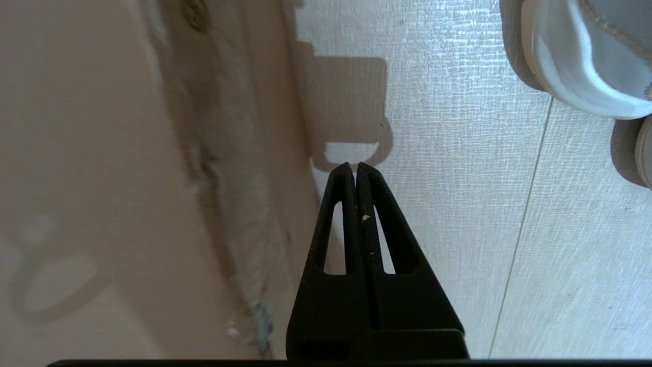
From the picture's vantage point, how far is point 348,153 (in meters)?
0.261

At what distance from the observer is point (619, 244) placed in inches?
11.04

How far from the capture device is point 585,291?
12.40 inches

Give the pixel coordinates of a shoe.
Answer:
[575,50]

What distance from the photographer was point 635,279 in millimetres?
296

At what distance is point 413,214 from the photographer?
0.285 meters

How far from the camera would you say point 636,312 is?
0.317 metres
